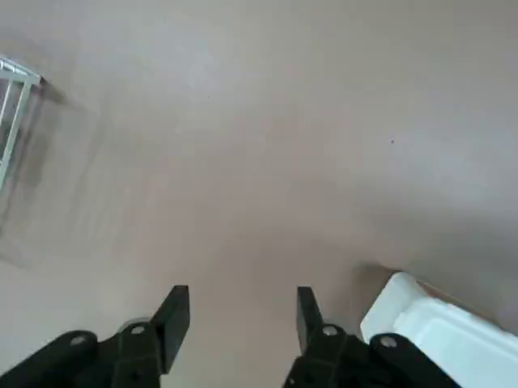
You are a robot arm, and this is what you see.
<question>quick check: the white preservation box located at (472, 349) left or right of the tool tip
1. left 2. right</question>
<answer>2</answer>
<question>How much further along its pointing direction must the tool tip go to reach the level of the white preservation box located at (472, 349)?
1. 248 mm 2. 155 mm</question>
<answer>1</answer>
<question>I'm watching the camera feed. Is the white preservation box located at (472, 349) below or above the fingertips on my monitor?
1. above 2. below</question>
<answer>2</answer>
